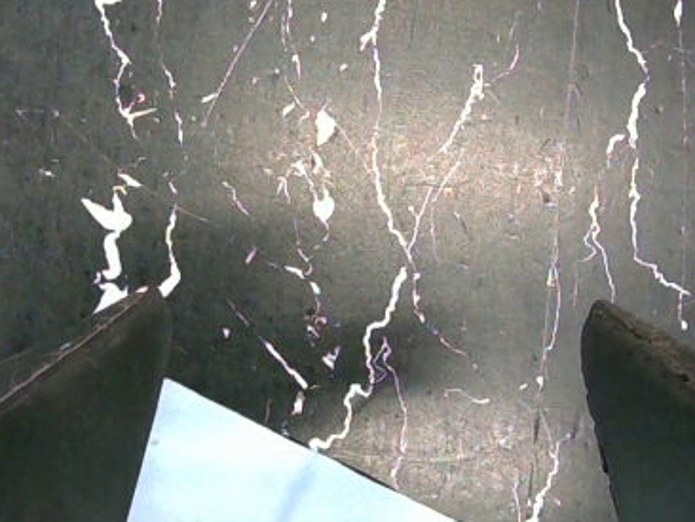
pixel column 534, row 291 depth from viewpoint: 21.4 centimetres.
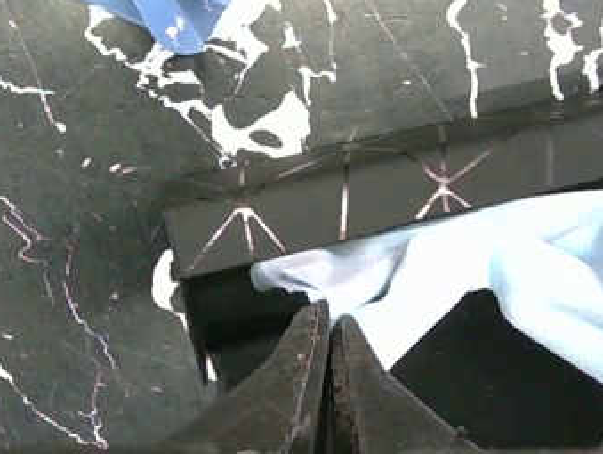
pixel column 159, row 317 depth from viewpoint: 21.4 centimetres.
